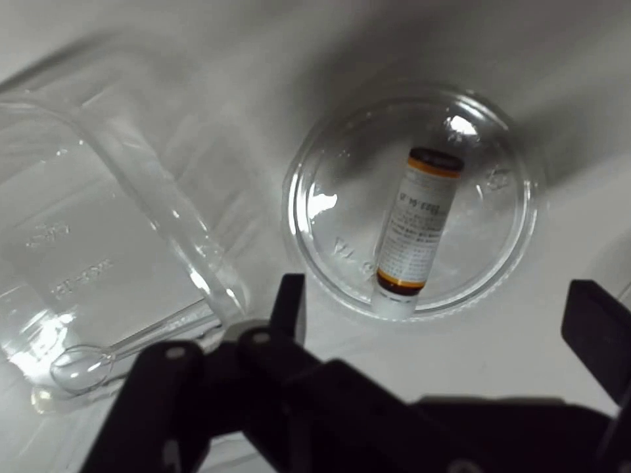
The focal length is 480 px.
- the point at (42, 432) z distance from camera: 0.297 m.
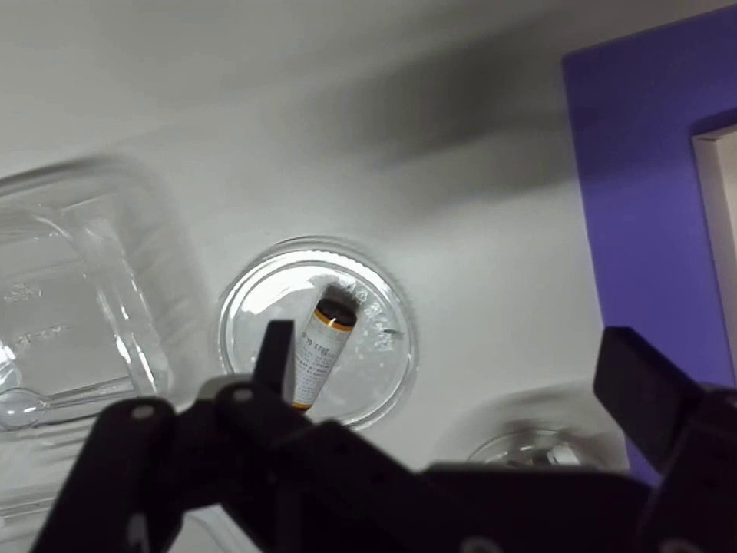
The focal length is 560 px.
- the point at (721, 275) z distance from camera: 0.296 m.
